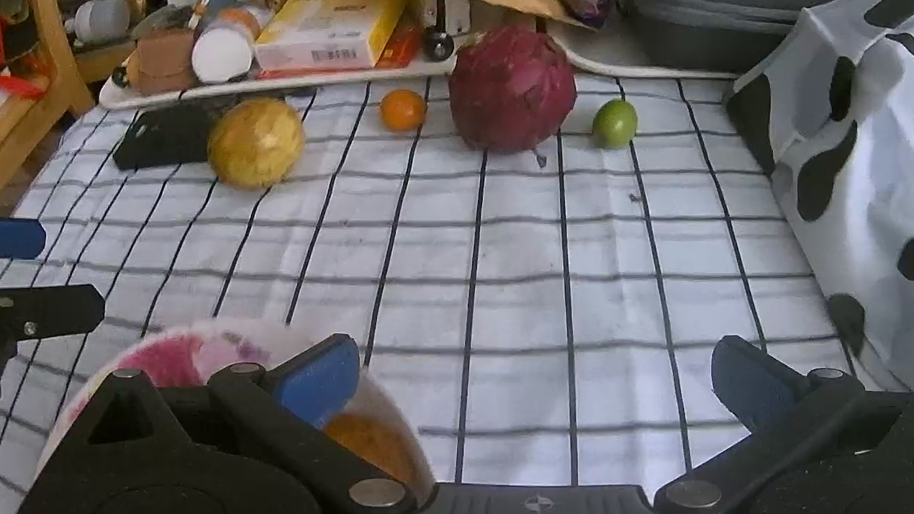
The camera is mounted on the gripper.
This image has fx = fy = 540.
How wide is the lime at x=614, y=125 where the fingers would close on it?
2.7 cm

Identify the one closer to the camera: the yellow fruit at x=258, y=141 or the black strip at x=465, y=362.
the black strip

